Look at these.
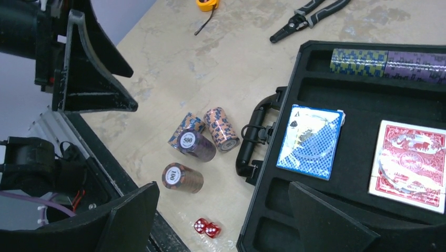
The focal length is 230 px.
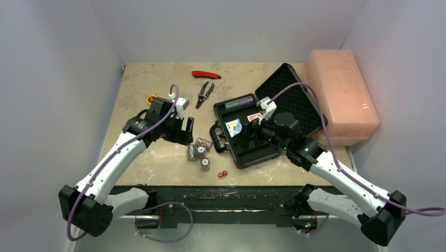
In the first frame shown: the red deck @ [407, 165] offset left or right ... 20 cm right
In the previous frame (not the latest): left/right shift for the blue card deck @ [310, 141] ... 11 cm right
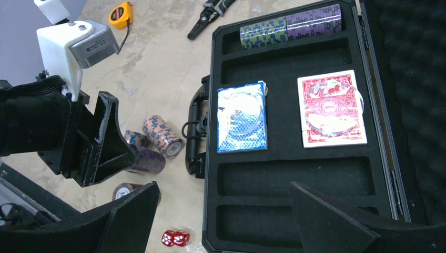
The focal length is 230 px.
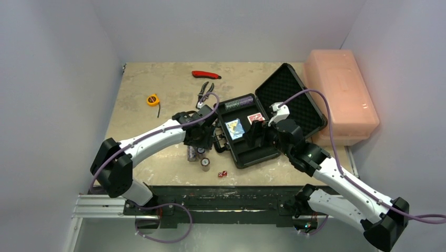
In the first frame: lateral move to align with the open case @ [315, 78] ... 14 cm right
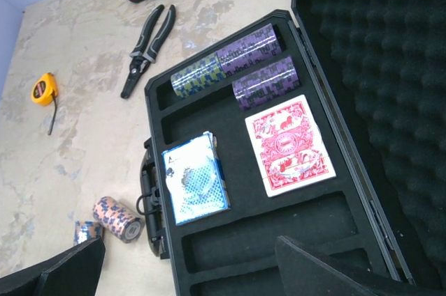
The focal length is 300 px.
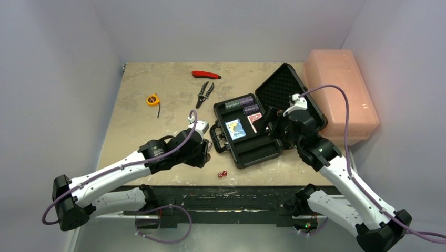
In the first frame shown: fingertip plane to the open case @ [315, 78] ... 21 cm
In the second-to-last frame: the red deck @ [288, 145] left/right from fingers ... 10 cm right
